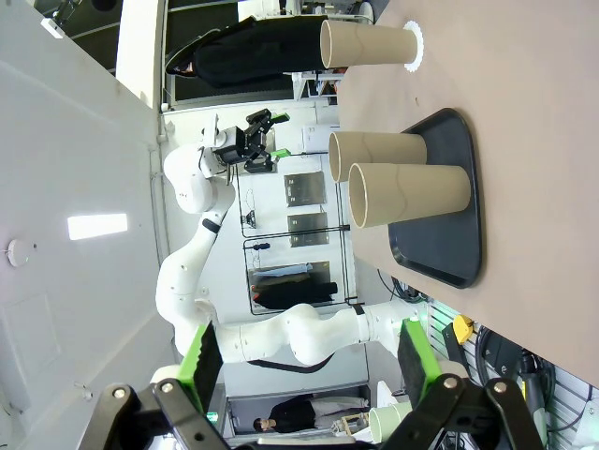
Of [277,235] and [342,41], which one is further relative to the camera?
[277,235]

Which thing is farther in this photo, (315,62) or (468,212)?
(315,62)

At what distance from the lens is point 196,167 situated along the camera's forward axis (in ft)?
2.321

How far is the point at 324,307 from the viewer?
4.195 metres

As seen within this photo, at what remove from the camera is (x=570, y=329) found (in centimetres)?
25.6

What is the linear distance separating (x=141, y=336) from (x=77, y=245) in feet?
4.873

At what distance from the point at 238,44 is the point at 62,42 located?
148.0 centimetres

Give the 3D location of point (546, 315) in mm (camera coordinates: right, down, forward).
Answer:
(266, 90, 295)

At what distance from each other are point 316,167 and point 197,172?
3812mm

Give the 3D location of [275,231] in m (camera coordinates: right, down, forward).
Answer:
(-0.327, -0.019, 4.393)

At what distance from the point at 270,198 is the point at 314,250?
888 mm

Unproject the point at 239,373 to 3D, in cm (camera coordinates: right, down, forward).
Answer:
(-84.6, 192.6, 435.4)

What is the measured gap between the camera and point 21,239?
5.369 feet

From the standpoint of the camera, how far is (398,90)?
0.620m

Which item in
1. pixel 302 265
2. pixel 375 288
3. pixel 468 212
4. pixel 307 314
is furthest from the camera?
pixel 302 265

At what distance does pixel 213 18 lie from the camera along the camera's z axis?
14.415 ft

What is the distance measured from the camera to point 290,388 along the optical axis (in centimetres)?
441.6

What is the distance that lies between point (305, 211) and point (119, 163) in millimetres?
2347

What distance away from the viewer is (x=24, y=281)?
64.35 inches

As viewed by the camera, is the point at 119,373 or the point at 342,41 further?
the point at 119,373

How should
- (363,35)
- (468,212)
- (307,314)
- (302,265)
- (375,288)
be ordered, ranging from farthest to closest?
(302,265) → (375,288) → (307,314) → (363,35) → (468,212)

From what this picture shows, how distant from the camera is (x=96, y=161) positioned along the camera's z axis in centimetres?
273.8

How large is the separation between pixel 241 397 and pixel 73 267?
10.023 ft
